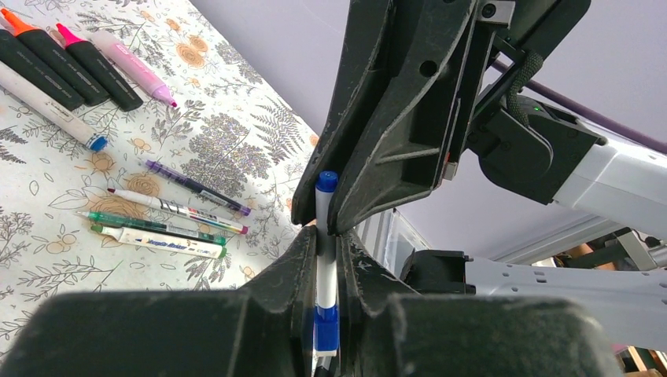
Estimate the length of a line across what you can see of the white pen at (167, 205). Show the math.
Actual size ≈ 13.2 cm
Edges: (108, 188), (247, 230)
Apparent size = √((247 - 108)² + (230 - 188)²) = 145 px
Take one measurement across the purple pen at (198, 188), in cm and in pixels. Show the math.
Actual size ≈ 11.6 cm
Edges: (143, 161), (248, 213)
Apparent size = √((248 - 143)² + (213 - 161)²) = 117 px
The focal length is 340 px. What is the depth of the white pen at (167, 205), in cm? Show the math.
Distance = focal length · actual size / apparent size = 340 · 13.2 / 145 = 31.0 cm
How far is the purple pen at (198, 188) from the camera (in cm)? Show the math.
Distance = focal length · actual size / apparent size = 340 · 11.6 / 117 = 33.7 cm
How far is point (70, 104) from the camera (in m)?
0.289
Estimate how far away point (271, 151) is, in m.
0.482
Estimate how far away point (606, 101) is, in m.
0.499
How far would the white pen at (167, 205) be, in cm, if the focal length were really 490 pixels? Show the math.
Distance = focal length · actual size / apparent size = 490 · 13.2 / 145 = 44.6 cm
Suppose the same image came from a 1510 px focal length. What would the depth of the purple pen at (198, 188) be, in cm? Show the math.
Distance = focal length · actual size / apparent size = 1510 · 11.6 / 117 = 149.7 cm
